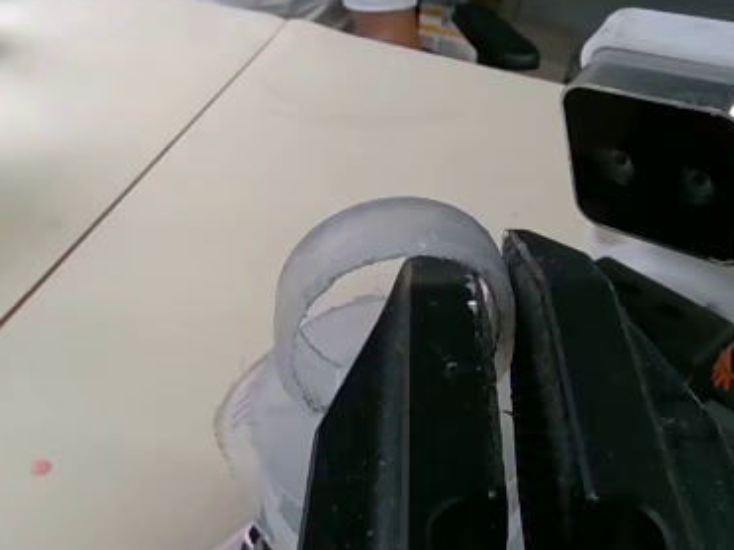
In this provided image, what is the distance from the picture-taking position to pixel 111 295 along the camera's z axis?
351 mm

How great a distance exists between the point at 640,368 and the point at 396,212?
3.9 centimetres

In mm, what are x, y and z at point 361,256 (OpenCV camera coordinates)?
(-1, -2, 100)

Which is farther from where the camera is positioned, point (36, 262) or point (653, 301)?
point (36, 262)

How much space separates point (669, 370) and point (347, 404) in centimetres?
3.0

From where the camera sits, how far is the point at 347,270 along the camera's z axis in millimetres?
103

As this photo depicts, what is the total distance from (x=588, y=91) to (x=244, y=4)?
0.844 m

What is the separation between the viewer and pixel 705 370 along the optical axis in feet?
0.494

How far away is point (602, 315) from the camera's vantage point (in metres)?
0.077

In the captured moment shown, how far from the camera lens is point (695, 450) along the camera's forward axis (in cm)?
6.5

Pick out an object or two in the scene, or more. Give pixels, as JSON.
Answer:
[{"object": "plunger ring", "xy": [394, 230]}]

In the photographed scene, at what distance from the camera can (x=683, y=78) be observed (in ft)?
0.454

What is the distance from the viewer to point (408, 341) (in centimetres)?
7.3

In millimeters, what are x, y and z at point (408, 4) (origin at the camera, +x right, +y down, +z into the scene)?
(51, -327, 912)

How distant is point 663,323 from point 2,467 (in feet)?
0.737

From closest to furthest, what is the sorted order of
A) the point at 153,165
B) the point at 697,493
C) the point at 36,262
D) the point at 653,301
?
the point at 697,493 < the point at 653,301 < the point at 36,262 < the point at 153,165

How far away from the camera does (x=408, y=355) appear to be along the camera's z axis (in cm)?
7.1

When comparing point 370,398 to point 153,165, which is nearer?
point 370,398
